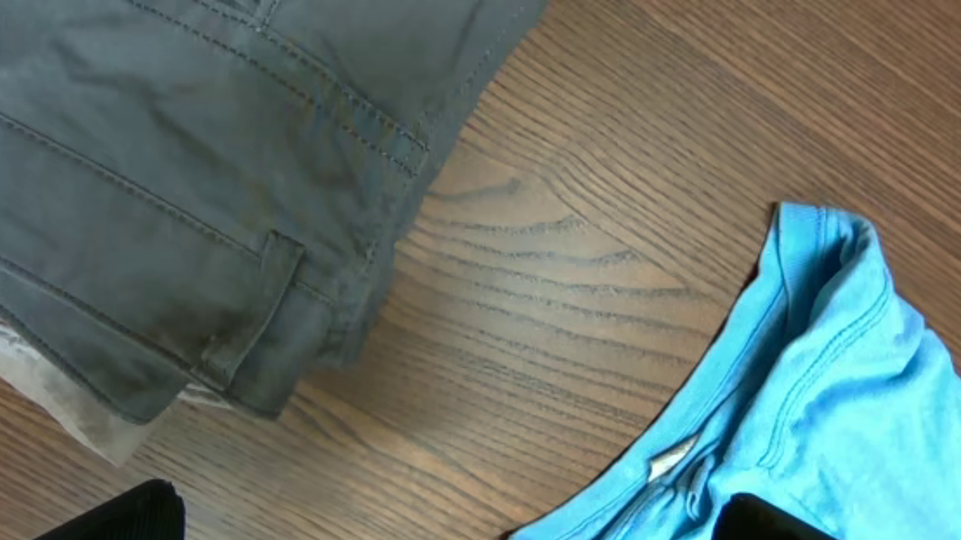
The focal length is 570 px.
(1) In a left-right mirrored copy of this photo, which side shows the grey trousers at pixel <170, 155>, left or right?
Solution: right
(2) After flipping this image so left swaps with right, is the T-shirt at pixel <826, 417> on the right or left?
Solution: left
